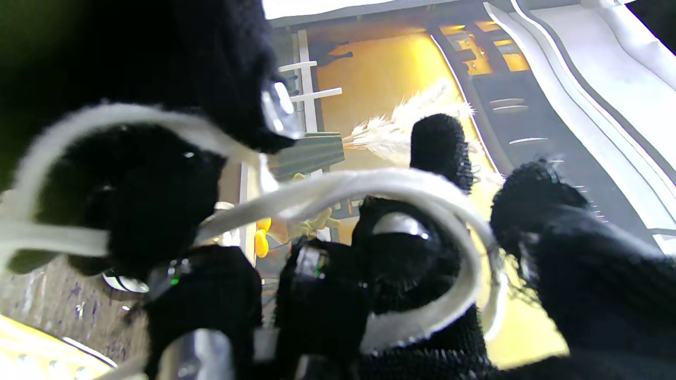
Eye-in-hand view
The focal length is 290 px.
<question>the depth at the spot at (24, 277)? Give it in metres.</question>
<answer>0.171 metres</answer>
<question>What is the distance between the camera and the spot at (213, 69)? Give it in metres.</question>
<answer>0.073 metres</answer>
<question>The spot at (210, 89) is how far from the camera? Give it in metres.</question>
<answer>0.074 metres</answer>
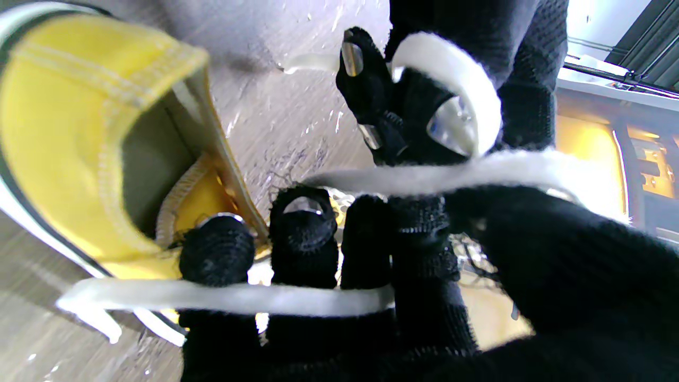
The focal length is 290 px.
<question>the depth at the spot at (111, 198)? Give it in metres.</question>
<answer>0.070 metres</answer>
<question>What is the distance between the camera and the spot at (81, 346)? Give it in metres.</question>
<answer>0.140 metres</answer>
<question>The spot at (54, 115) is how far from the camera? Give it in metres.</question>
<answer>0.061 metres</answer>
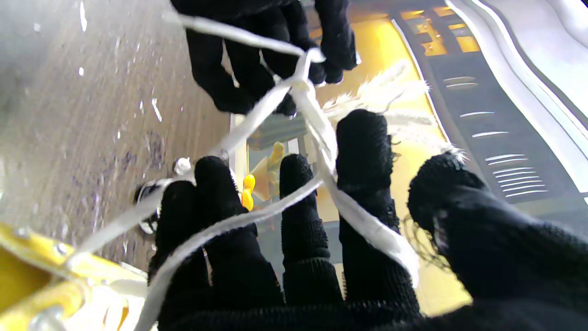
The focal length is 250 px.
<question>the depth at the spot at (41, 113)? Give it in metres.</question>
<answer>0.180 metres</answer>
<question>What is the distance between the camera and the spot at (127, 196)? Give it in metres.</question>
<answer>0.260 metres</answer>
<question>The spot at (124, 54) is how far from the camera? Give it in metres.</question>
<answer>0.299 metres</answer>
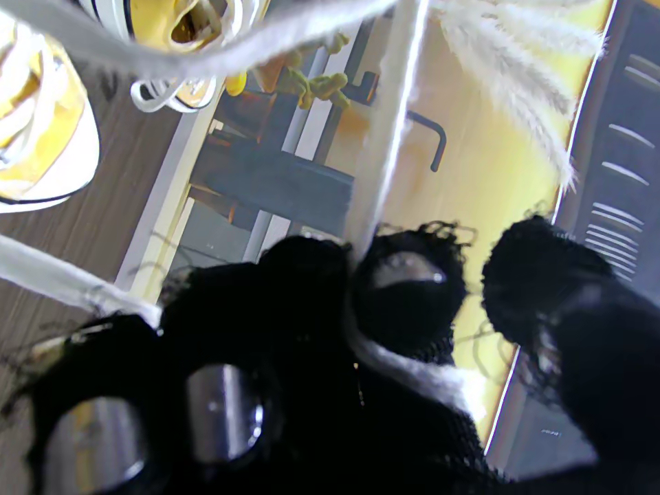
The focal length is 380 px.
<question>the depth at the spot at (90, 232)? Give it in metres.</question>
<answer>0.329 metres</answer>
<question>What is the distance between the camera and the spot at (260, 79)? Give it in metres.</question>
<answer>0.484 metres</answer>
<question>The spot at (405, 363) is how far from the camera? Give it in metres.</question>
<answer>0.085 metres</answer>
